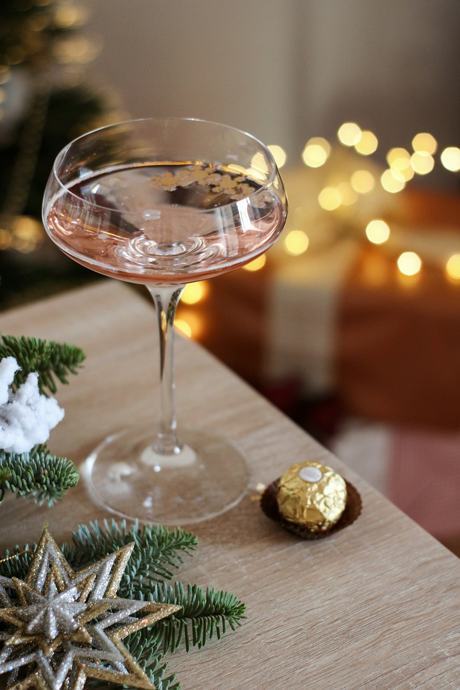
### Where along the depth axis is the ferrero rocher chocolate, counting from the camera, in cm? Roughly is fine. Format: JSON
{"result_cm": 43}

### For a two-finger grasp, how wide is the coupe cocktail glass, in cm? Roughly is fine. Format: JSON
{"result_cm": 9}

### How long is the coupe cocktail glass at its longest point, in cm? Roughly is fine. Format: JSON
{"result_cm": 17}

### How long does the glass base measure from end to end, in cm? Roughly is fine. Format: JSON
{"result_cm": 7}

